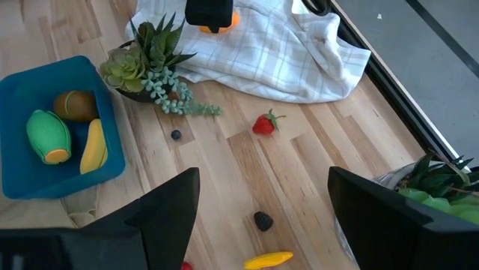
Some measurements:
Trimming the image from the top edge downward, which of the dark berry or the strawberry located at (263, 124) stays visible longer?
The dark berry
Pulling a blind down over this picture from the top, which disappears first: the dark berry or the strawberry located at (263, 124)?
The strawberry
